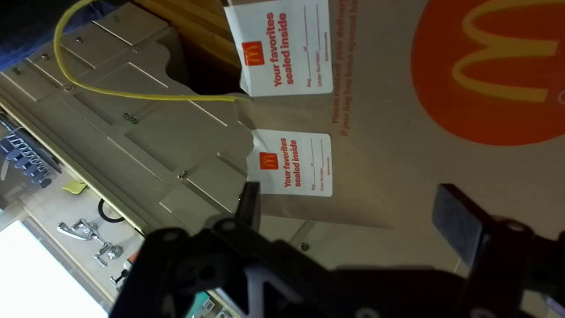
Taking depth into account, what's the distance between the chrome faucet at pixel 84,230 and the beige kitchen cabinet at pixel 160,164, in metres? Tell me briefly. That's roughly 0.730 metres.
